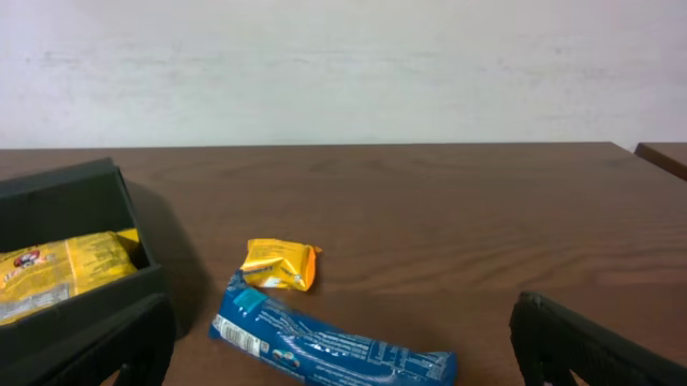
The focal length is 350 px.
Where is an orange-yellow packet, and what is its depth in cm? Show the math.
Position in the image: (278, 266)
Edges: (245, 259), (316, 270)
Apparent size = sqrt((316 - 245)^2 + (270 - 259)^2) = 72 px
Real size ≈ 6.4 cm
Distance = focal length * real size / apparent size = 350 * 6.4 / 72 = 31.1 cm
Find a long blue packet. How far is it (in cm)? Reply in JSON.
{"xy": [321, 345], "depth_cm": 22.8}
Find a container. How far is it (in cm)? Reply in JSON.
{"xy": [64, 193], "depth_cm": 32.6}
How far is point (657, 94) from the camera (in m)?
0.594
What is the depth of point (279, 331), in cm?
23.6
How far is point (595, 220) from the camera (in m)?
0.415
